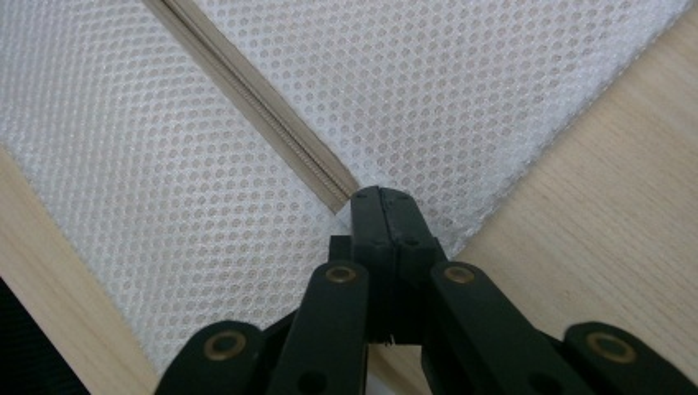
**How far does the camera sit from the zipper at [272, 124], in centimetres? No need to be exact. Tell me briefly.**
Around 12 centimetres.

**distance camera pixel [432, 311]
[centimetres] No need to be exact. Tell me briefly.**
7 centimetres from the camera.

**Pixel [619, 76] is how far from the zipper at [272, 124], in centimetres? No need to be exact. Answer in a sentence.**
It comes to 11 centimetres.

**Checking: how far is pixel [619, 76] from my camera right now, in centimetres? No need to be exact. Tell me briefly.**
Somewhere near 11 centimetres.

**For this image, determine the depth of pixel [595, 208]. [centimetres] No need to be exact. Tell me briefly.**
11 centimetres or so.

**Tell me the distance between pixel [593, 379] and pixel [96, 173]. [centimetres] No need to be exact. Tell me briefly.**
Straight line: 15 centimetres.

